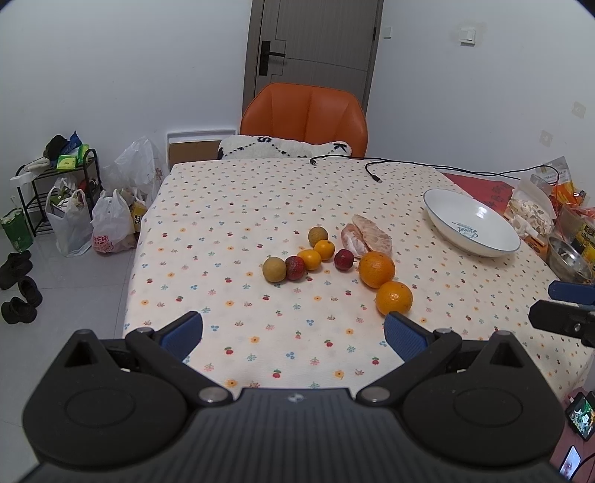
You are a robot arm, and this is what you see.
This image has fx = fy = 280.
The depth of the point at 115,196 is 1.167m.
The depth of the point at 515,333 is 0.258m.
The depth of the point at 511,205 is 0.531m.
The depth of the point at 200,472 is 0.035m.
